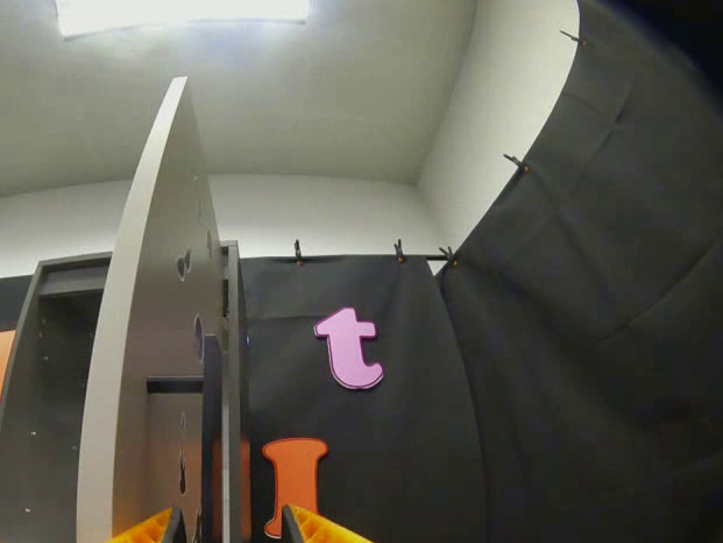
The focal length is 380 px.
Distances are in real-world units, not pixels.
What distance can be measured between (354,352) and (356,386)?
12.3 cm

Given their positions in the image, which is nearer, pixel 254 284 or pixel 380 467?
pixel 380 467

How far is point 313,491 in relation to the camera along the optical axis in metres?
0.756

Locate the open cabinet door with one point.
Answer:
(161,376)

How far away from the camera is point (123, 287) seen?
0.138 metres

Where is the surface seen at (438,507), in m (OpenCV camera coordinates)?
(0.258, 0.646, 0.779)

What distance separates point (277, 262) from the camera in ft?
4.294

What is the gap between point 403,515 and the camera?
0.752 m

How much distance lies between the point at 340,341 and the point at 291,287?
0.280 meters

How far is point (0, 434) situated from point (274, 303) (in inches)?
37.50

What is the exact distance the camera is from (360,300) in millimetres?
1246

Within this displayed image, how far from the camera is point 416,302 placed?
1269mm

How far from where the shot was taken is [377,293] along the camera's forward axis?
4.191 ft

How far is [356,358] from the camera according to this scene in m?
1.076

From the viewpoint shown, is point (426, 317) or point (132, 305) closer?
point (132, 305)

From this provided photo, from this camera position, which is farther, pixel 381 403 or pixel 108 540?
pixel 381 403

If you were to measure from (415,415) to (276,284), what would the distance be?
0.652 meters

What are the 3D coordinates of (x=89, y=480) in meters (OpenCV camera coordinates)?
(-0.087, 0.079, 0.081)
